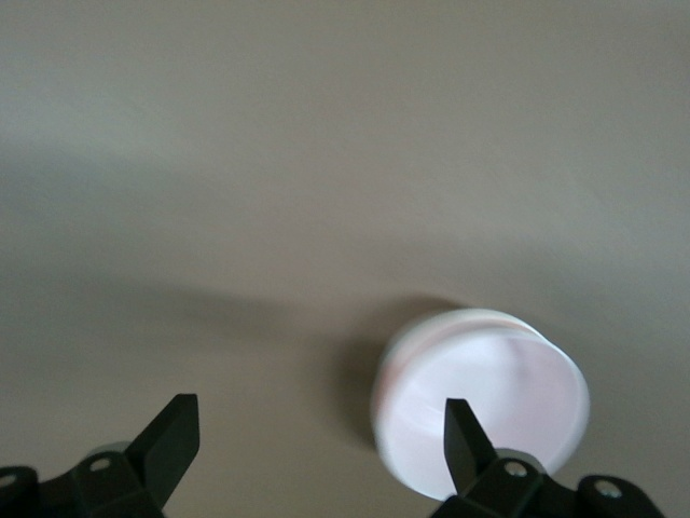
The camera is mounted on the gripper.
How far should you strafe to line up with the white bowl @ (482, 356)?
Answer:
Right 9.1 cm.
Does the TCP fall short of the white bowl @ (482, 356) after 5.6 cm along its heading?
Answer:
Yes.
